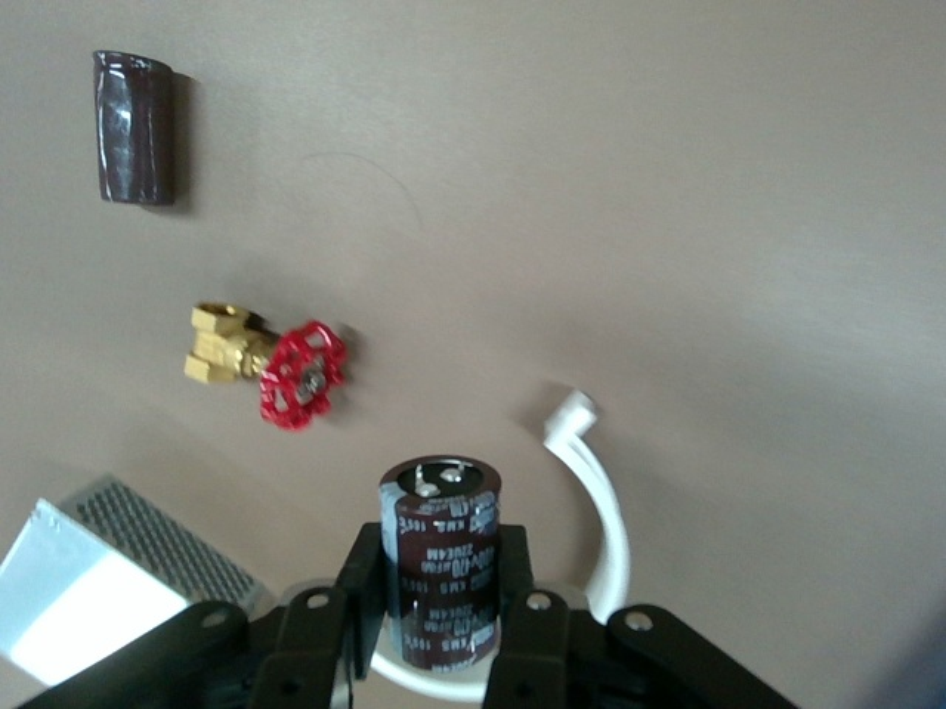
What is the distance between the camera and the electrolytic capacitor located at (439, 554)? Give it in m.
Roughly 0.132 m from the viewpoint.
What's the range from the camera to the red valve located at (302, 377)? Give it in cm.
I'd estimate 24.9 cm.
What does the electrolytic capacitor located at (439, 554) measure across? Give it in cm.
Around 2.6 cm across.
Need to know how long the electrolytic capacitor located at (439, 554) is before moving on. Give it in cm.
Approximately 5.2 cm.
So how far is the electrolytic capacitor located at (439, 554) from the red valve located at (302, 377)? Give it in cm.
Roughly 14.0 cm in a straight line.
